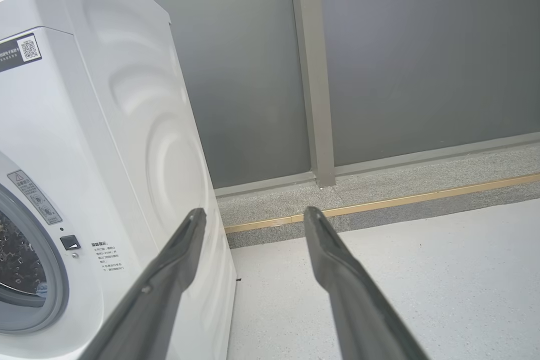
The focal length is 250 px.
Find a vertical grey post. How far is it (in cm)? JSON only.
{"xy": [314, 100], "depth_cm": 114.5}
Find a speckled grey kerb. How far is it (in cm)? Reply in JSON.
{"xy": [411, 177], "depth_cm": 119.7}
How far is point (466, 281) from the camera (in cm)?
75.6
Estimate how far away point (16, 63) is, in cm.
25.2
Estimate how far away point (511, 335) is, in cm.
58.3
